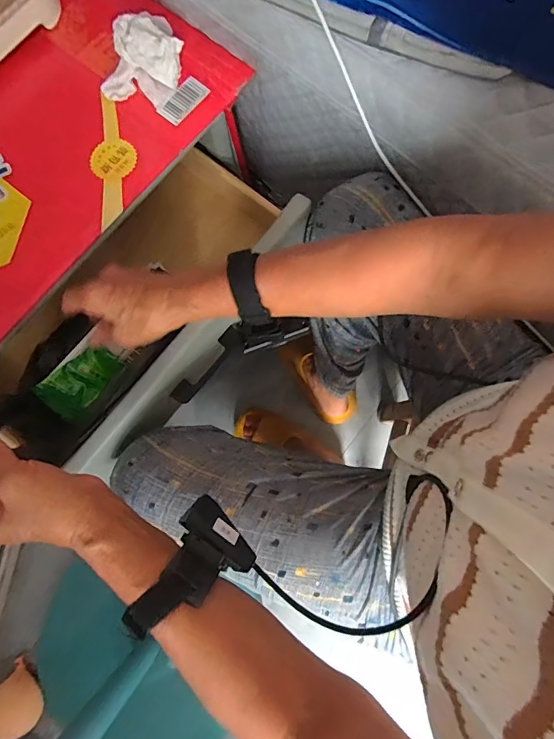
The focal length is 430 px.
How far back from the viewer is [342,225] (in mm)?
468

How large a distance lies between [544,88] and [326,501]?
0.430 m

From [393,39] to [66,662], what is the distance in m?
1.055

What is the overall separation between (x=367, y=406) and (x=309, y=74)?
0.595 metres

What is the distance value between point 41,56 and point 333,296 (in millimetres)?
470

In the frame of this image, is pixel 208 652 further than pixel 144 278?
No

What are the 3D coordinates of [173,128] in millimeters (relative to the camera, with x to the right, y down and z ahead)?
(-116, -271, 479)

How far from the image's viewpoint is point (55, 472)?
332 millimetres

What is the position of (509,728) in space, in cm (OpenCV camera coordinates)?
(9.3, 14.3, 17.2)

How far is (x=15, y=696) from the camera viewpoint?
75.8 cm

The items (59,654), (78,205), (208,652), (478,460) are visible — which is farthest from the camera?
(59,654)

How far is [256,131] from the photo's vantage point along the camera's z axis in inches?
22.81

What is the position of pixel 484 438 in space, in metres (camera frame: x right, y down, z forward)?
(0.135, 0.045, 0.275)

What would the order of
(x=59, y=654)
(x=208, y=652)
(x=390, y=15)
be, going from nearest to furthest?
(x=208, y=652), (x=390, y=15), (x=59, y=654)

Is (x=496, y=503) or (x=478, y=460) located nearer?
(x=496, y=503)

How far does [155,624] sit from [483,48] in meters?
0.516

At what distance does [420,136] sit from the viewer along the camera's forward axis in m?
0.396

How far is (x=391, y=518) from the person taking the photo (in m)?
0.427

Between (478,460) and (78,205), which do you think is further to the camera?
(78,205)

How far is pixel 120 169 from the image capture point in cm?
46.9

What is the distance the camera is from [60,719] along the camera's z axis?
76.9 cm

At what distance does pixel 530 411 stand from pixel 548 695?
134mm

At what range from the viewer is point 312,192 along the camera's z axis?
0.623 metres
